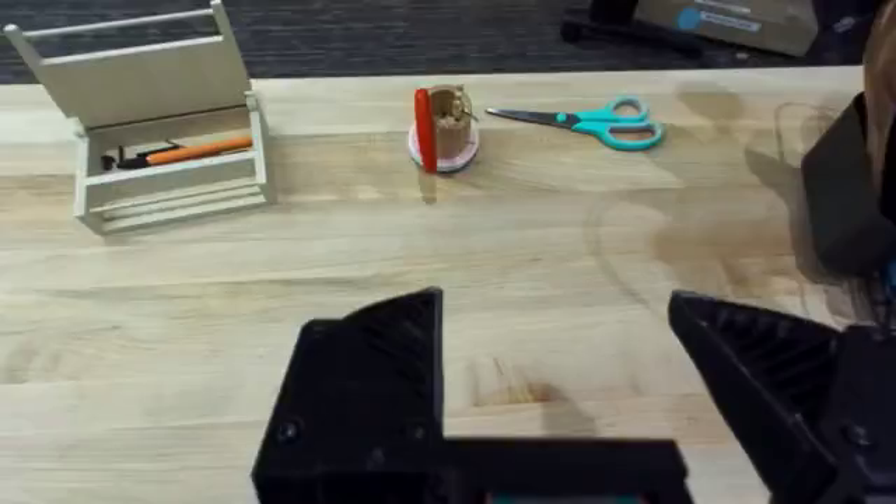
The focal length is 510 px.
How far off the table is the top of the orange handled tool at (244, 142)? 20 mm.
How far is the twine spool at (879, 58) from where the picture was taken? 410 mm.
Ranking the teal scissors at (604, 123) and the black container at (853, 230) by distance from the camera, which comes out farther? The teal scissors.
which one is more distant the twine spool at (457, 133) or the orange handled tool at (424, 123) The twine spool.
